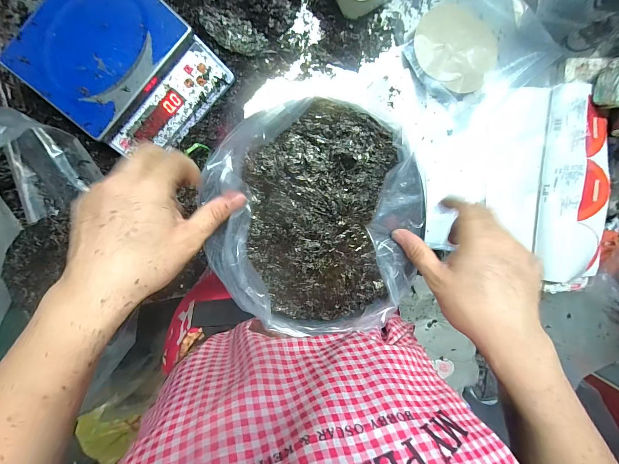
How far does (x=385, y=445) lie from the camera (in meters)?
0.174

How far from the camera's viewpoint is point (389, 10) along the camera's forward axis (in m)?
0.661

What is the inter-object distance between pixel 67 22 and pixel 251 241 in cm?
56.1

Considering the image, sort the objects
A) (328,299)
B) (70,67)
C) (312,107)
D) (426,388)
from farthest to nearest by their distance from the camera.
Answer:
1. (70,67)
2. (328,299)
3. (312,107)
4. (426,388)

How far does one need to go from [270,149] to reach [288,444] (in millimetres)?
223

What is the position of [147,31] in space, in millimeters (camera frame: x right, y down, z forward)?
(-287, -356, 521)

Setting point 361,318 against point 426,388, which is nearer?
point 426,388

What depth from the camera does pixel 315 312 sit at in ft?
0.989

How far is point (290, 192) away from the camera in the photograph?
0.277 metres

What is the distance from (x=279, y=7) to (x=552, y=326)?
1.315 metres

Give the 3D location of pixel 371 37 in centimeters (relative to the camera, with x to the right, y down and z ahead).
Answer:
(14.0, -44.1, 66.7)

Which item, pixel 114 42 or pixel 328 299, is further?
pixel 114 42

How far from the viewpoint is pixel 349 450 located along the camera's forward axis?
0.170m

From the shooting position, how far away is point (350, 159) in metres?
0.272

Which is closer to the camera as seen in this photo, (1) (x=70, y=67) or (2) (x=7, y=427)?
(2) (x=7, y=427)

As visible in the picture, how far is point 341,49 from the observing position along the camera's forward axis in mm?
658

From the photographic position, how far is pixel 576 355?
1.050 meters

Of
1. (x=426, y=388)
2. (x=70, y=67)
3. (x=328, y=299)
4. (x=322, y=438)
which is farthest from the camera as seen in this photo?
(x=70, y=67)

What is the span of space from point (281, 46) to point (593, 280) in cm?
114.5

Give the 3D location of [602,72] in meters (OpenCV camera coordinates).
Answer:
(0.688, -0.375, 0.691)

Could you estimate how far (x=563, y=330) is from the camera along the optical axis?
1048 millimetres

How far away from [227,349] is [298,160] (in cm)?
19.6

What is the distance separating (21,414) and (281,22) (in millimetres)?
722
